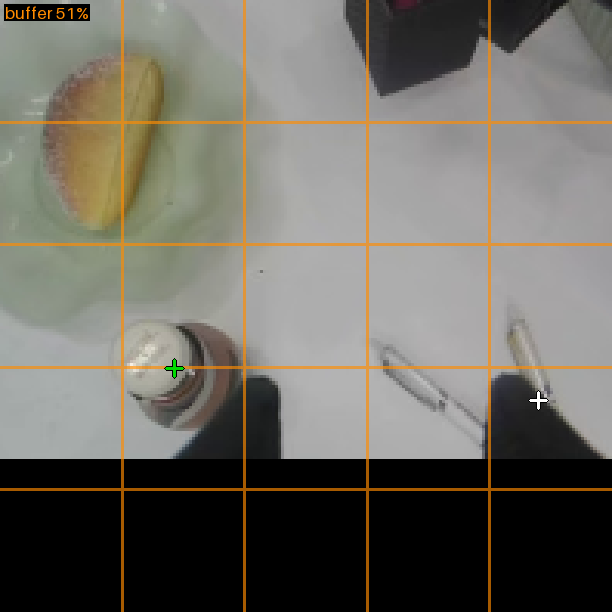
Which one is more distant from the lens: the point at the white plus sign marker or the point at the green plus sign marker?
The point at the green plus sign marker.
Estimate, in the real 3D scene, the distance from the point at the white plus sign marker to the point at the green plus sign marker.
242 mm.
